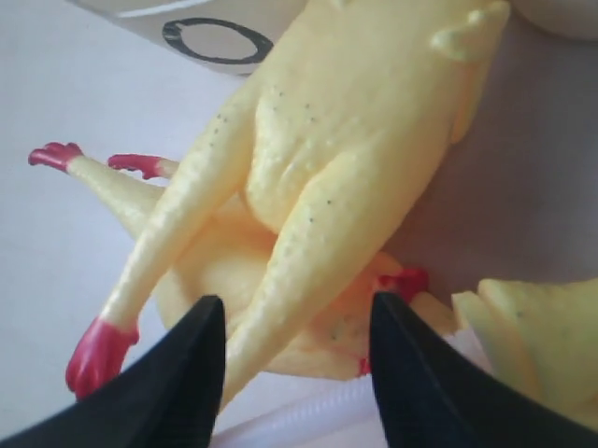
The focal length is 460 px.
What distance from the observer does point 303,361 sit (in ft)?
0.54

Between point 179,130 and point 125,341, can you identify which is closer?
point 125,341

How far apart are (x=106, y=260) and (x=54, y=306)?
7.4cm

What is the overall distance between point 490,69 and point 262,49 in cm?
11.6

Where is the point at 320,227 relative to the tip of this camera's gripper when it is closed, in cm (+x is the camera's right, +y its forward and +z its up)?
(0.6, 2.6, 2.7)

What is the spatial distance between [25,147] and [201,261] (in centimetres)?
36.1

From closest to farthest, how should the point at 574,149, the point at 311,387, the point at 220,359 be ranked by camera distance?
the point at 220,359, the point at 574,149, the point at 311,387

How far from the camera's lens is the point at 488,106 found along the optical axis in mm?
215

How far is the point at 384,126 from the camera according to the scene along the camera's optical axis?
14.9 cm

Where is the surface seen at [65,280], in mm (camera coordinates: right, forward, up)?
(-189, 380, -62)

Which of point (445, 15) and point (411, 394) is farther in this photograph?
point (445, 15)

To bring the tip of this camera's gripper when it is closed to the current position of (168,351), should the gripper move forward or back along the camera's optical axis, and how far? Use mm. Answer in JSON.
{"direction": "back", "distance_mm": 33}

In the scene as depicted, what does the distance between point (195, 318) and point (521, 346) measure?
85mm

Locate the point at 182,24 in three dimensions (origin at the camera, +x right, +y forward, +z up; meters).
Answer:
(-0.056, 0.226, 0.088)

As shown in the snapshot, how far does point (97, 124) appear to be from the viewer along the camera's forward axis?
15.39 inches

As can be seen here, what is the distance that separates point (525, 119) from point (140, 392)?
0.19m

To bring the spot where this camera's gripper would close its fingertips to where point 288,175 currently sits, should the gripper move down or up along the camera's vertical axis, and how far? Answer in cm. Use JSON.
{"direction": "up", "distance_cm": 4.4}

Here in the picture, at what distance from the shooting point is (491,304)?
13.1 centimetres

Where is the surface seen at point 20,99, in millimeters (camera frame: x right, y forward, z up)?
(-283, 475, 108)

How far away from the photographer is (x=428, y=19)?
15.2 cm

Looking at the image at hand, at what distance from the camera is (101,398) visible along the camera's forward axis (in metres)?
0.07

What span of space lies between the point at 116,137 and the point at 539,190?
308mm

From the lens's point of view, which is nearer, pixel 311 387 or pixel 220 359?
pixel 220 359

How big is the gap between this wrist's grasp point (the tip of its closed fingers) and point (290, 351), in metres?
0.05

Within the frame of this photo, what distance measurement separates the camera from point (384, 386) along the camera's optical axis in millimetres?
104

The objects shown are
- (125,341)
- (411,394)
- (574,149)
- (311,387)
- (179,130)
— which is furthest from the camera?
(179,130)

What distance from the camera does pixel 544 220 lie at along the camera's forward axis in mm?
194
